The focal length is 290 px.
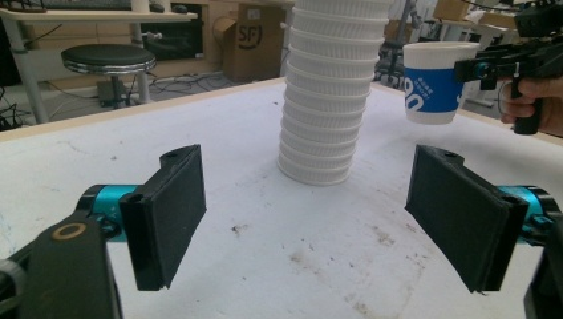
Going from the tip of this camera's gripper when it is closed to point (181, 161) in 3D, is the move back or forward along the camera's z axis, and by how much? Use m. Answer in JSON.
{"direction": "back", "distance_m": 0.026}

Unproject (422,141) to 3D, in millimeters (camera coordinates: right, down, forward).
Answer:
(197, -25, 401)

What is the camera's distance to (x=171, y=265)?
0.078m

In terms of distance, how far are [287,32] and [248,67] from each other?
60.2cm

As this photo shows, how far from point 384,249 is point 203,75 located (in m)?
2.830

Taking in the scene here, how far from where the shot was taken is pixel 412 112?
1.220 ft

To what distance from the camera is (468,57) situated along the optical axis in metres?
0.325

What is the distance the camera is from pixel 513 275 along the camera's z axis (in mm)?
210

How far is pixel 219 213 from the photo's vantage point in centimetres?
23.5

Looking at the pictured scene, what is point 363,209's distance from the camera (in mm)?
258

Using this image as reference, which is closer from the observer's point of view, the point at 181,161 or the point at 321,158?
the point at 181,161

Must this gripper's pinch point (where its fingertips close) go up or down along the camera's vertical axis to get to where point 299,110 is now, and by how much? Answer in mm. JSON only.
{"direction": "up", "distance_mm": 50}

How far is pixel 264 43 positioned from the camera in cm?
265.0

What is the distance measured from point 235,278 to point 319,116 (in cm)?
14.4

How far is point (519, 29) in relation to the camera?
1.121 ft

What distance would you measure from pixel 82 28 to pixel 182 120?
188.7 cm

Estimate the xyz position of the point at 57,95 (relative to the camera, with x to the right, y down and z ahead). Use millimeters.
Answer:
(-1538, -443, 1962)

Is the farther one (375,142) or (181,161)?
(375,142)

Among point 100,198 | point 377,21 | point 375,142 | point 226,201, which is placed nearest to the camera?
point 100,198

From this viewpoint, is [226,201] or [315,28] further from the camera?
[226,201]

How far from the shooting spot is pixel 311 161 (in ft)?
0.883

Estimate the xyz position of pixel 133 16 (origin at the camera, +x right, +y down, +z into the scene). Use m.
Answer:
(-0.652, -0.628, 1.258)

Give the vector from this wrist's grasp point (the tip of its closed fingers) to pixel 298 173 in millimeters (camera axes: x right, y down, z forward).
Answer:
(6, 6, 166)

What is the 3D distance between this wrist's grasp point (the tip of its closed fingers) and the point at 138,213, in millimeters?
63

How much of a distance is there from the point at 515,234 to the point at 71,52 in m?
1.340

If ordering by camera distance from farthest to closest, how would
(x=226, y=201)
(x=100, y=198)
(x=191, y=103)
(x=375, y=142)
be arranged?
(x=191, y=103)
(x=375, y=142)
(x=226, y=201)
(x=100, y=198)

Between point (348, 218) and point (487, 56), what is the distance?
0.272 metres
